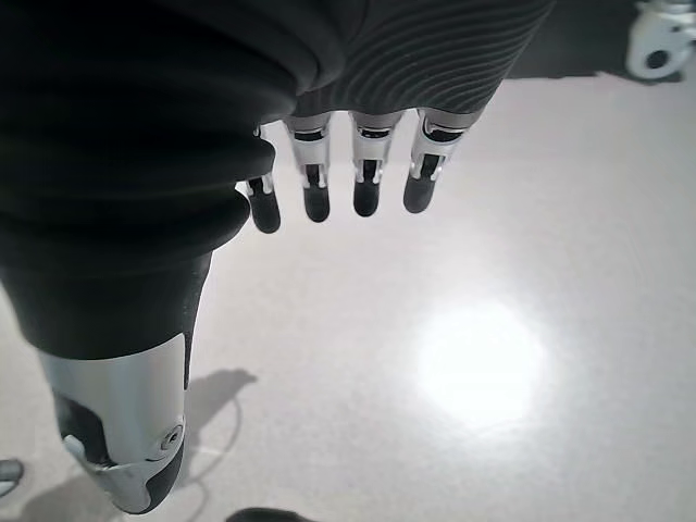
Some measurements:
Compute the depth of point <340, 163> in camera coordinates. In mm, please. About 629 mm.
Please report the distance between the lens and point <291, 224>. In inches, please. Maybe 24.0 in.
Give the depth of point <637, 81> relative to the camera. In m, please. I'd estimate 0.616 m.
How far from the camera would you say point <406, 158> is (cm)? Roughly 61.4 cm from the viewpoint.
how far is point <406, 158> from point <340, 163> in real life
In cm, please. Roughly 12.1 cm in a straight line.
